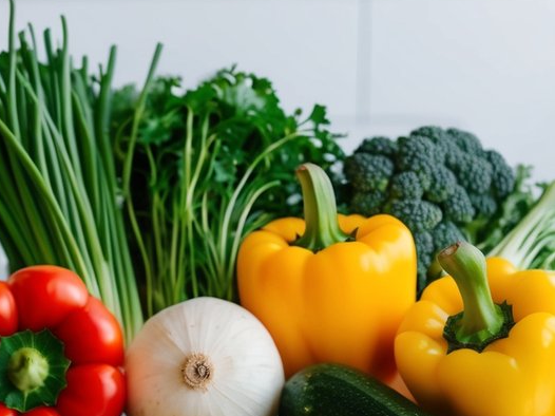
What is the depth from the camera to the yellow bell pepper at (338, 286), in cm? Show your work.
Opposite edges: (302, 164), (302, 370)
Real span parallel to the image plane ~ 17.5 cm
Span in pixels = 370 - 164 = 206 px
Focal length ~ 1380 px
Distance = focal length * real span / span in pixels = 1380 * 17.5 / 206 = 117.2 cm
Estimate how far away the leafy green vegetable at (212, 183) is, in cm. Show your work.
Opposite edges: (157, 50), (155, 313)
Real span parallel to the image plane ~ 25.2 cm
Span in pixels = sqrt((157 - 155)**2 + (313 - 50)**2) = 263 px
Distance = focal length * real span / span in pixels = 1380 * 25.2 / 263 = 132.2 cm
